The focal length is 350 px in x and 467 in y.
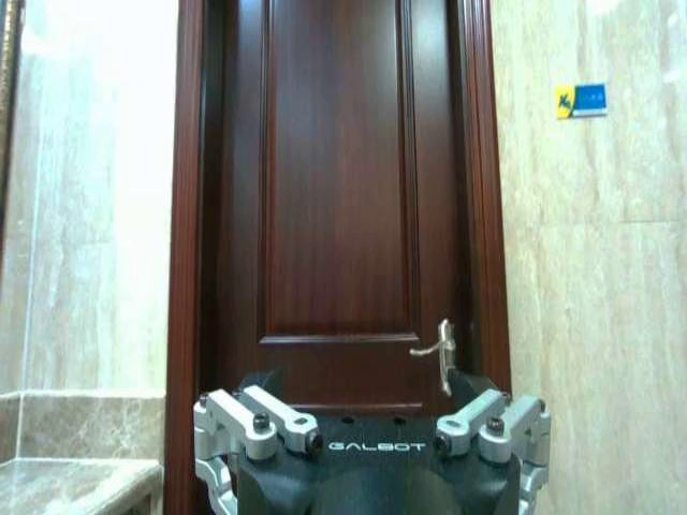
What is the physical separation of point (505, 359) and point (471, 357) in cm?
8.5

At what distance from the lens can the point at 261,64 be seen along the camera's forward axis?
1.006 meters

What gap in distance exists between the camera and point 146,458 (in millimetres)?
799

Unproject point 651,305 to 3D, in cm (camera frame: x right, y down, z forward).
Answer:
(69.0, 8.0, 79.4)

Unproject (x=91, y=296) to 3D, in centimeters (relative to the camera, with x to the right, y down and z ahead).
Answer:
(-65.9, 7.1, 86.1)

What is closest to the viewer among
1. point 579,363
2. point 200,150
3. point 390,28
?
point 579,363

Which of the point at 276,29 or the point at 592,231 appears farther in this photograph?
the point at 276,29

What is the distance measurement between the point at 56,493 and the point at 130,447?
0.489ft

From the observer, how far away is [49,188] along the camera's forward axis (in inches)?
35.44

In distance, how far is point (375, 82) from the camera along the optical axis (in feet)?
3.236

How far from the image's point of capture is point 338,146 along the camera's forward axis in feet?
3.194

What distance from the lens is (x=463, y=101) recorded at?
2.927 feet

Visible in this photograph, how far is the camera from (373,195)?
95.4cm

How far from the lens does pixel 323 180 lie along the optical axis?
96.5 cm

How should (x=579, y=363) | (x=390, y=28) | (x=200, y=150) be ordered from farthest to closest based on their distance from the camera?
(x=390, y=28)
(x=200, y=150)
(x=579, y=363)

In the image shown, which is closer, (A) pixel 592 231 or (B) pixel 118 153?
(A) pixel 592 231

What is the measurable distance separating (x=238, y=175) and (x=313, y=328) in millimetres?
388

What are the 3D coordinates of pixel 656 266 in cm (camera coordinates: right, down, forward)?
(70.9, 1.3, 80.2)

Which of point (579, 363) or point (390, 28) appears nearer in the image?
point (579, 363)

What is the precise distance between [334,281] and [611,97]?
773mm

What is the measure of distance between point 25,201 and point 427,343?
3.547ft

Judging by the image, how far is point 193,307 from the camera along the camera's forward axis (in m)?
0.831

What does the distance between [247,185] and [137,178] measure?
0.908ft
